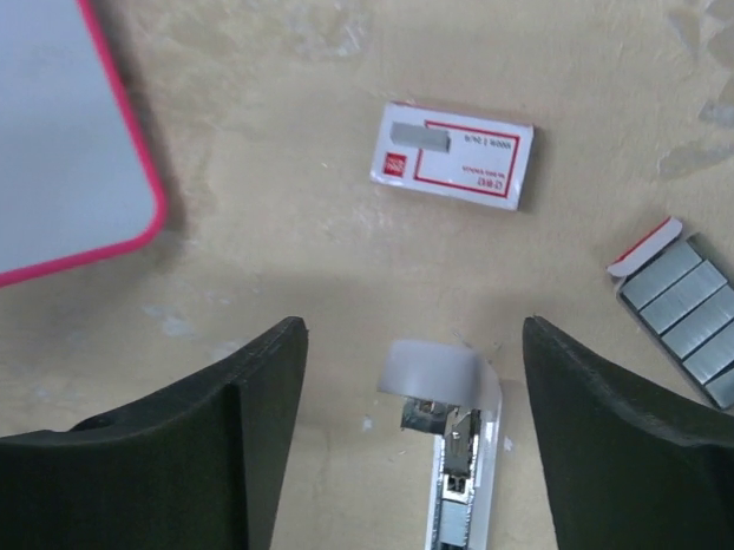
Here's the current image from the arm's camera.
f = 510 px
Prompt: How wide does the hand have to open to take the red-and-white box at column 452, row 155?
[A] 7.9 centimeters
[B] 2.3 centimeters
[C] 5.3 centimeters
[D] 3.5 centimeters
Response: D

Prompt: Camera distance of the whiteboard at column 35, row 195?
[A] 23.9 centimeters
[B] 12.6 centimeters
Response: A

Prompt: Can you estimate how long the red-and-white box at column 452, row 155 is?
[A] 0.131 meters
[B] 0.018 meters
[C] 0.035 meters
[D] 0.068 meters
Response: D

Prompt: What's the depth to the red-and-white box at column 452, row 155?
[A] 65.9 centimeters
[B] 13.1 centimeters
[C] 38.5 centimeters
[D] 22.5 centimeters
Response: D

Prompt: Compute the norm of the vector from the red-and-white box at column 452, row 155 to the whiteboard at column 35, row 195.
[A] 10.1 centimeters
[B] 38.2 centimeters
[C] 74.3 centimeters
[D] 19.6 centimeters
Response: D

